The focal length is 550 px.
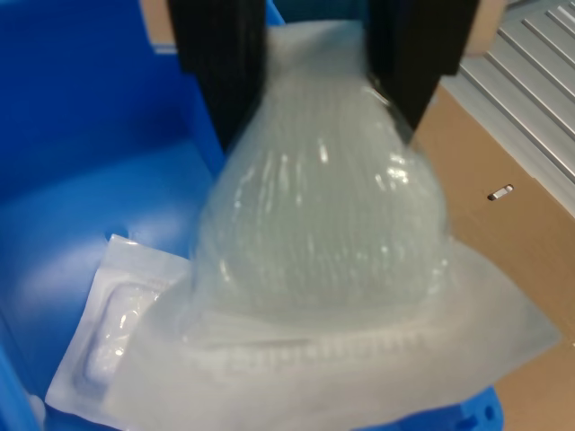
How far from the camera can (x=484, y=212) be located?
14.56 inches

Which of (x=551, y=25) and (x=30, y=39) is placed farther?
(x=551, y=25)

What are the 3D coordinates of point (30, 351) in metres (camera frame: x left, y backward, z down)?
(0.120, -0.259, 0.064)

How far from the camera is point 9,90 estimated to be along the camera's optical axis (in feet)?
0.823

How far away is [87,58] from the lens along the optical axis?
259 millimetres

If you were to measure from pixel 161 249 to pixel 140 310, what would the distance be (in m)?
0.048

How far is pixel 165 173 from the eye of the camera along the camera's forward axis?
316mm

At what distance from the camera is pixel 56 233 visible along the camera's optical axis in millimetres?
286

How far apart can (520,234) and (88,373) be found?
27.3 centimetres

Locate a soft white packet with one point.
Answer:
(324, 260)

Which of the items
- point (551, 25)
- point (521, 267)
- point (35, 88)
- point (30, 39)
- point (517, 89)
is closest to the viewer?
point (30, 39)

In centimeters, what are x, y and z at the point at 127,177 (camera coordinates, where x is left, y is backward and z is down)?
(9.0, -30.9, -2.1)

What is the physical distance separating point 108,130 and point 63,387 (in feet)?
0.447

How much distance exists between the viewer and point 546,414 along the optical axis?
30.9cm

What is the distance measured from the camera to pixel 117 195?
0.302m

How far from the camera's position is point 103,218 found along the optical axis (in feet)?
0.966

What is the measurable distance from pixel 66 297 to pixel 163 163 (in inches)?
3.60

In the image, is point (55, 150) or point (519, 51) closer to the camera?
point (55, 150)
